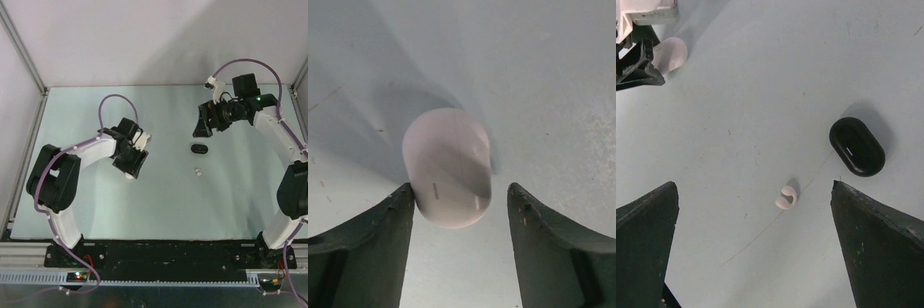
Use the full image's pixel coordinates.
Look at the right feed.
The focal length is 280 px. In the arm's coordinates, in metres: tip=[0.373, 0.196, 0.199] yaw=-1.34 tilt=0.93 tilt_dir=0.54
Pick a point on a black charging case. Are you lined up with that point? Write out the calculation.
Black charging case: at (857, 146)
Spot straight below the gripper: (815, 167)
Offset right in the picture ≈ 0.047 m
Offset up in the picture ≈ 0.024 m
Picture right, in the arm's axes = (cos(yaw), sin(yaw)) = (cos(-1.34), sin(-1.34)) = (0.229, -0.973)
Picture up, in the arm's axes = (-sin(yaw), cos(yaw)) = (0.973, 0.229)
Move = offset right · picture right + offset up · picture up = 0.047 · (0.229, -0.973) + 0.024 · (0.973, 0.229) = (0.034, -0.040) m
New position = tip + move = (0.373, 0.196) + (0.034, -0.040) = (0.407, 0.156) m
Length of the move = √(0.034² + (-0.040)²) = 0.052 m
Lined up (within 0.02 m)? 0.052 ≥ 0.02, so no
